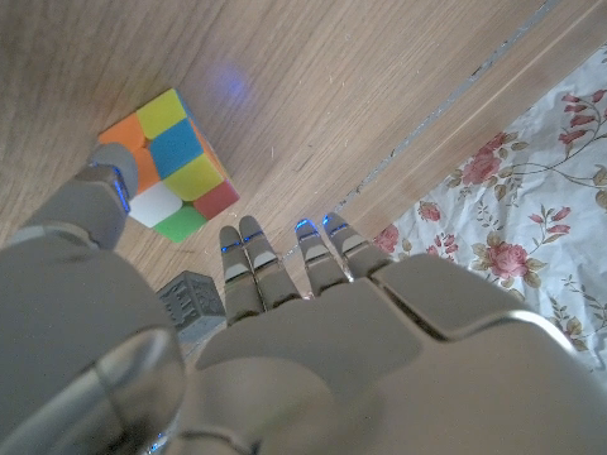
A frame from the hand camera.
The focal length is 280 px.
### Depth of the cube at [170, 162] from the viewer (cm)? Roughly is fine.
I'd estimate 13 cm.

### What's the depth to the spot at [382, 248] (cm)? Roughly is fine.
Roughly 62 cm from the viewpoint.

### What depth would a depth sensor at the camera report for the spot at [603, 167] (cm)? Roughly is fine.
Somewhere near 44 cm.

### For this image, determine the depth of the spot at [337, 130]. Give it in cm. Roughly is fine.
Approximately 26 cm.

### Tell me how far into the scene the spot at [271, 116] sits, measured from the camera. Give it in cm. Roughly is fine.
I'd say 21 cm.

